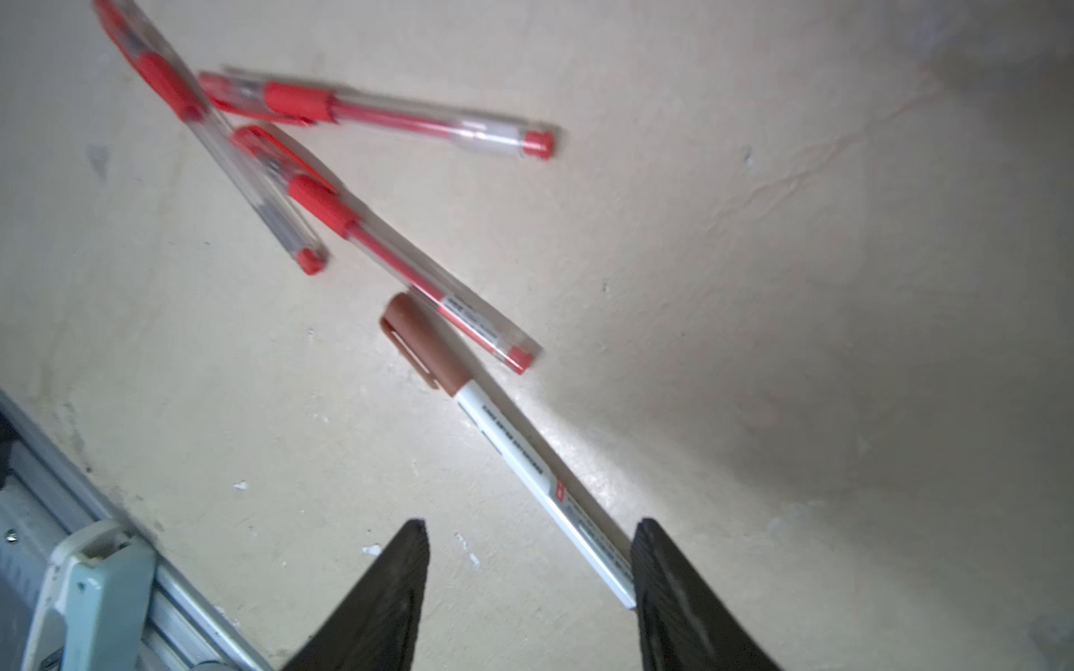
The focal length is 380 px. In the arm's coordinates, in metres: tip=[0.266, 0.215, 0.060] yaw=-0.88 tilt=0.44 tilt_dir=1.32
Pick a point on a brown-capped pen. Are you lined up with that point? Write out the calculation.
Brown-capped pen: at (505, 441)
Where the gripper would land: (568, 459)
Offset right in the image ~ -0.024 m
Offset up in the image ~ 0.006 m
Image right, in the arm's axes = (cos(yaw), sin(yaw)) = (cos(-0.88), sin(-0.88)) = (0.637, -0.771)
Image up, in the arm's axes = (-sin(yaw), cos(yaw)) = (0.771, 0.637)
Move = offset right * image right + offset up * image up = -0.024 * (0.637, -0.771) + 0.006 * (0.771, 0.637) = (-0.011, 0.022) m
New position = tip + move = (0.266, 0.215) + (-0.011, 0.022) = (0.255, 0.237) m
Distance to move = sqrt((-0.011)**2 + 0.022**2) = 0.025 m
Lined up (within 0.02 m)? 0.025 >= 0.02, so no
